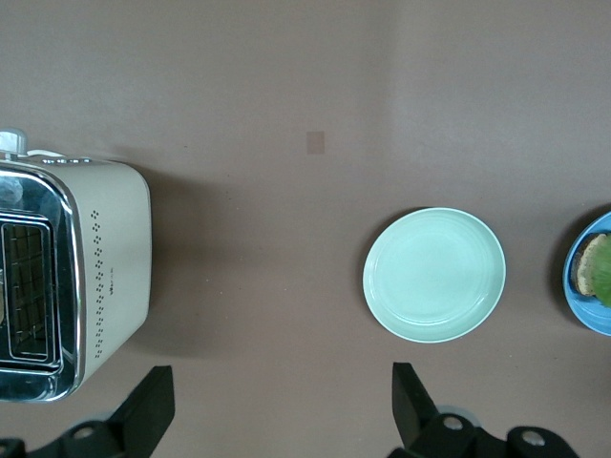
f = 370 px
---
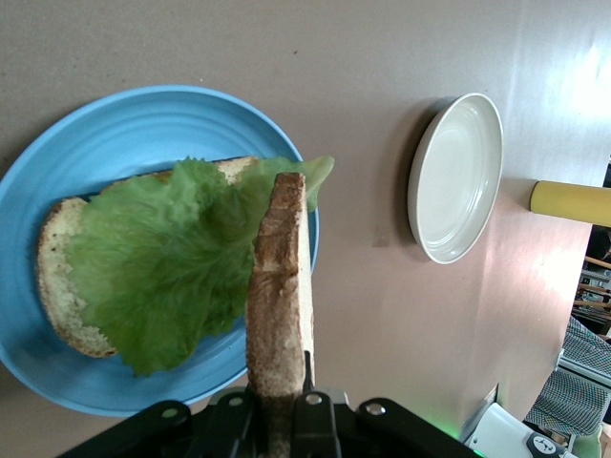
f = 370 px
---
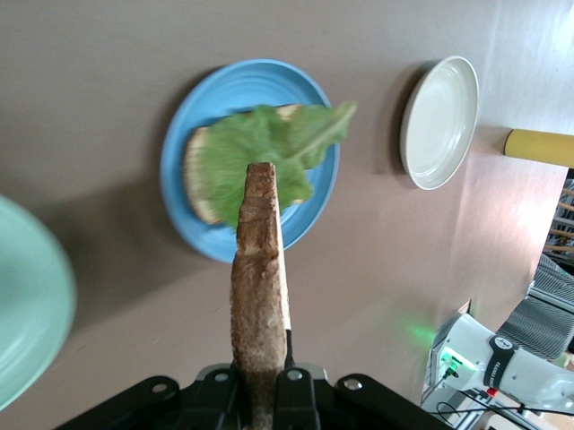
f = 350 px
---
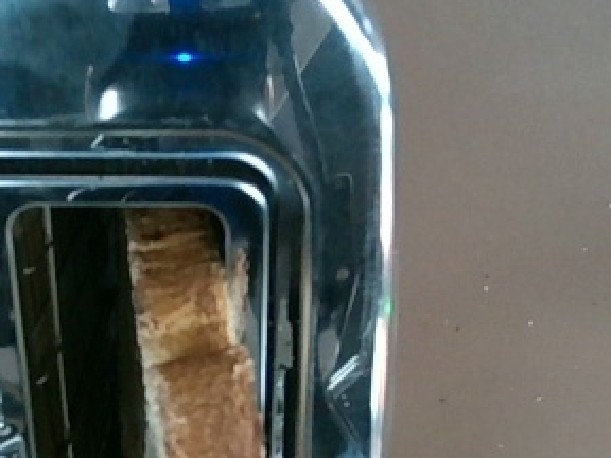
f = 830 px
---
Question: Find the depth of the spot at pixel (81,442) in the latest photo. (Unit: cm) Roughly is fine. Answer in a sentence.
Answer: That's 18 cm.

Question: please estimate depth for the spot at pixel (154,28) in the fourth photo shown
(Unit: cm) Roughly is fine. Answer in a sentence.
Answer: That's 12 cm.

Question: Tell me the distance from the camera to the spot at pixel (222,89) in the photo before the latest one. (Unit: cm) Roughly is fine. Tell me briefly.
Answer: 31 cm from the camera.

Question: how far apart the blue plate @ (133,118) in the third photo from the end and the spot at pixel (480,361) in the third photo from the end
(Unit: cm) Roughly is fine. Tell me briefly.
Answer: Best guess: 74 cm.

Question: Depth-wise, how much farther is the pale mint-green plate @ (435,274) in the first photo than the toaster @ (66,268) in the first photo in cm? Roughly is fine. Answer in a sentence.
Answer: It's 18 cm farther away.

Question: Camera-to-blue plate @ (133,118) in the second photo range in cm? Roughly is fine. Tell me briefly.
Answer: Around 20 cm.

